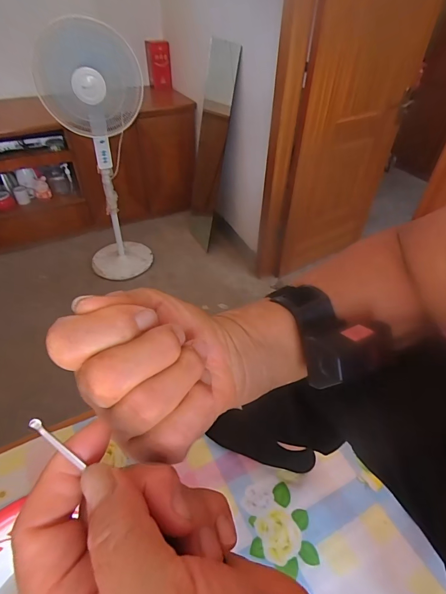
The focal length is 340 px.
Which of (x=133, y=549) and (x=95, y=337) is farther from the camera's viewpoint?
(x=95, y=337)

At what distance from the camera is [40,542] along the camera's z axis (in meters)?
0.120

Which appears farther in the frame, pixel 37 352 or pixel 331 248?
pixel 331 248

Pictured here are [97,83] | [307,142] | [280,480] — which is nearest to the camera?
[280,480]

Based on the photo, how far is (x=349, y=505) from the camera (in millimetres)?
622

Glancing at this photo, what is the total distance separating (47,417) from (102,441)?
5.031 feet

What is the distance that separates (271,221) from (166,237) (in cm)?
68.2

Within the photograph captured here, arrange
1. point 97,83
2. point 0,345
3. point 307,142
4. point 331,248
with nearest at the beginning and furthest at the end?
point 97,83 → point 0,345 → point 307,142 → point 331,248

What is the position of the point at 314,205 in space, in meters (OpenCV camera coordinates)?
(0.578, -0.578, 2.158)

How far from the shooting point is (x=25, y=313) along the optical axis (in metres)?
1.743

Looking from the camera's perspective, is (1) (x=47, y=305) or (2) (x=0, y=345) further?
(1) (x=47, y=305)

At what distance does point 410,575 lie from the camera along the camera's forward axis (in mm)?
552

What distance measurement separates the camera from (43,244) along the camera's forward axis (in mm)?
2141

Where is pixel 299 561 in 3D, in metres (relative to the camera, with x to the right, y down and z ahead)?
(0.126, 0.435, 0.561)

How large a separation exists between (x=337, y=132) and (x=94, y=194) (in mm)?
1457

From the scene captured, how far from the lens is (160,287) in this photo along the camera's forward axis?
2133mm

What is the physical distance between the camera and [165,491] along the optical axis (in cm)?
13.8

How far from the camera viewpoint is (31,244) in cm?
218.6

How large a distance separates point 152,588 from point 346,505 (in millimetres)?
648

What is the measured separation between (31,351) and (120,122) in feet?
3.678

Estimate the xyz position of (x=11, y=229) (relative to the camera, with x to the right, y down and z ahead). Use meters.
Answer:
(-1.297, -0.416, 2.093)

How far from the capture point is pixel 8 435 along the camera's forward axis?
1328mm

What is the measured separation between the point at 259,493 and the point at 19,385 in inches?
50.67
